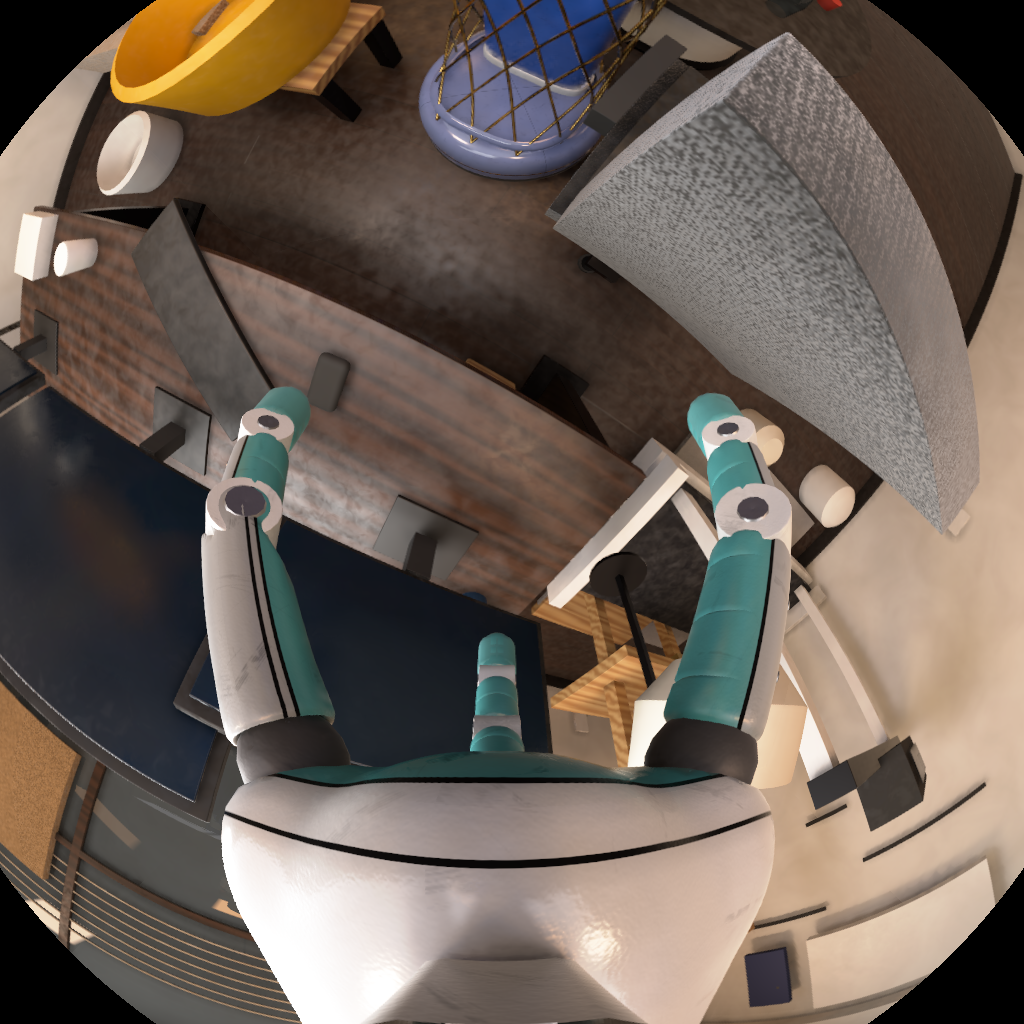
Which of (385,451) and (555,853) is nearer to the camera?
(555,853)

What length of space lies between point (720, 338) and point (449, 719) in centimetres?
77.2

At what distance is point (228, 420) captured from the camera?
57.1 centimetres

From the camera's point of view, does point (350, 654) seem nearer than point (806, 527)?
Yes

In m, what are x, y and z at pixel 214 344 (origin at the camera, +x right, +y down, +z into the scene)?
(-0.538, -0.303, 0.482)

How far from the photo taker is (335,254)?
997 millimetres

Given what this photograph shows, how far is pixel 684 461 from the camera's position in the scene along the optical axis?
1495 millimetres

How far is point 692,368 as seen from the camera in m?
1.284

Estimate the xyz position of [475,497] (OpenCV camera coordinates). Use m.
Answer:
(-0.070, -0.028, 0.717)

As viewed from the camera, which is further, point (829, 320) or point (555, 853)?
point (829, 320)

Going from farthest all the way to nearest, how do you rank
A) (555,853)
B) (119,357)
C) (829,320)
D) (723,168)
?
(119,357) → (829,320) → (723,168) → (555,853)

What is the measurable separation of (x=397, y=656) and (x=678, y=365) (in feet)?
4.475

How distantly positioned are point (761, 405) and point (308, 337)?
5.521 feet

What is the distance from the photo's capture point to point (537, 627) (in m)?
0.742

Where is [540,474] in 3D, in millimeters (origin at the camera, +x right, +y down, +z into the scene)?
(53, -69, 691)

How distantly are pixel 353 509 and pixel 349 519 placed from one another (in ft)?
0.098

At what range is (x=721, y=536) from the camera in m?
0.071

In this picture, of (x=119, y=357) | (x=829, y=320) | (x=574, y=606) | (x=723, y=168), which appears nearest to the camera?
(x=723, y=168)

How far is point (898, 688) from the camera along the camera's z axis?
1.008m

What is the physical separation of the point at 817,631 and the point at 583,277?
222.7cm

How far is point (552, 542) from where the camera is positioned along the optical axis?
31.01 inches

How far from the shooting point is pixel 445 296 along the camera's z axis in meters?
1.127

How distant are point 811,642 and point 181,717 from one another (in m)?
2.601
